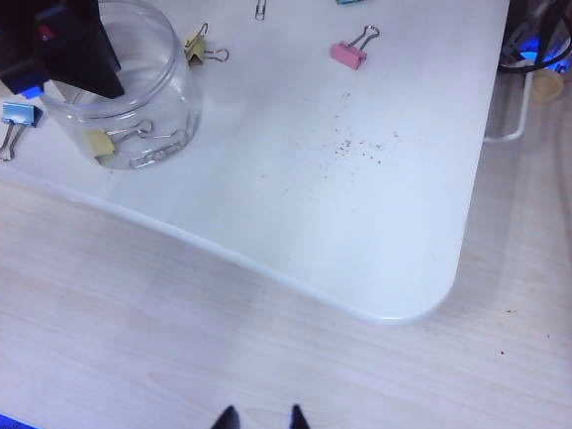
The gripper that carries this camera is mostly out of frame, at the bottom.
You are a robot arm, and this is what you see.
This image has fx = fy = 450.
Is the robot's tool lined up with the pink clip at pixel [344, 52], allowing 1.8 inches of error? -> Yes
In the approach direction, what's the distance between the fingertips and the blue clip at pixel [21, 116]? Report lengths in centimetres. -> Estimated 27.5 centimetres.
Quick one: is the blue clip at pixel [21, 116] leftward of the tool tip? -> Yes
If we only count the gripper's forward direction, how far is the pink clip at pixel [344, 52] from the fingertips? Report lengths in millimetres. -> 331 millimetres along the approach axis.
